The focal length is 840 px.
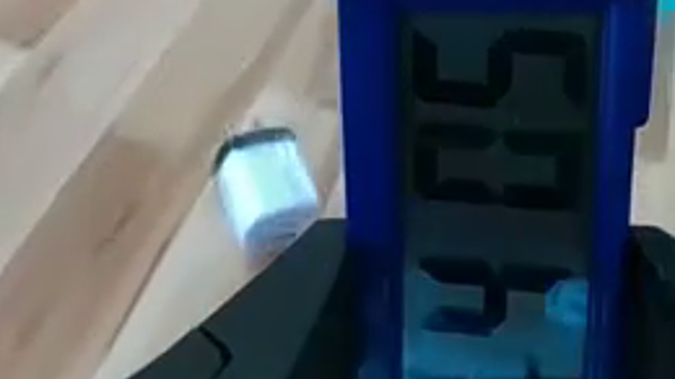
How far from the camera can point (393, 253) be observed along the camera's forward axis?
0.310 ft

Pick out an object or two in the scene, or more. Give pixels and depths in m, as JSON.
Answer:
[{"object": "blue digital timer", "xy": [494, 188], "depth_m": 0.092}]

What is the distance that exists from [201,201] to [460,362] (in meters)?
0.226

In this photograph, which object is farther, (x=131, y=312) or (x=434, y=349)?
(x=131, y=312)

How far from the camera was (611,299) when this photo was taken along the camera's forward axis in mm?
93

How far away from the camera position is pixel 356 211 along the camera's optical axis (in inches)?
3.70

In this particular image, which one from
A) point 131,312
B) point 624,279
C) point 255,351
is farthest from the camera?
point 131,312

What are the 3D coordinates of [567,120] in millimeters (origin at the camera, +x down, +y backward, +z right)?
(-7, -89, 25)

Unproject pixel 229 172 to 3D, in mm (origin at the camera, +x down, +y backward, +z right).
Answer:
(-6, -291, -36)

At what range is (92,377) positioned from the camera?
0.878ft

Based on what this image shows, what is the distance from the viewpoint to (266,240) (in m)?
0.292

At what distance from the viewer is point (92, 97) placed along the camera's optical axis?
0.333 m

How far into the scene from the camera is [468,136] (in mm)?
91

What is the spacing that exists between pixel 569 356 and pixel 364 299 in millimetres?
24

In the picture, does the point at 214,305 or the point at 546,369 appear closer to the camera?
the point at 546,369

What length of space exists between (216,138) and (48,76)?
0.070 metres

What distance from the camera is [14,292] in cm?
28.0
